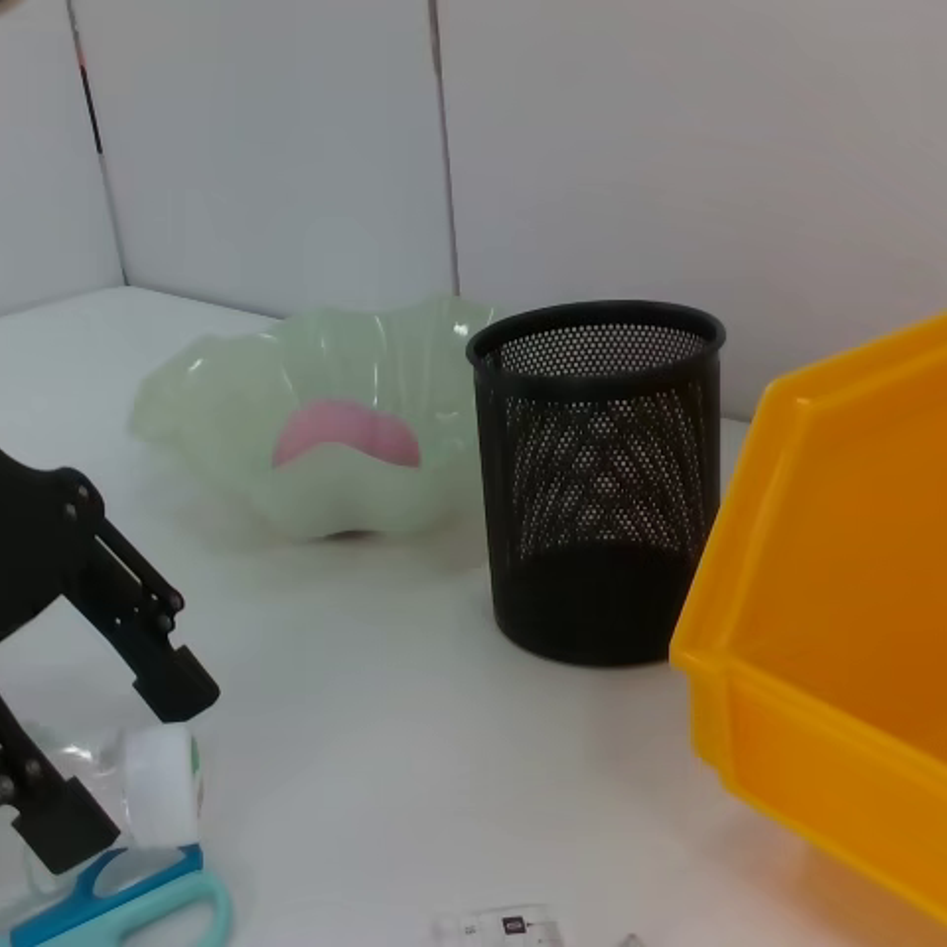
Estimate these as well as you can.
How wide is the white cap, so I know how far to open the claw (cm)? Digits only. 1.9
How much does the white cap measure along its longest side (cm)? Digits only. 3.1
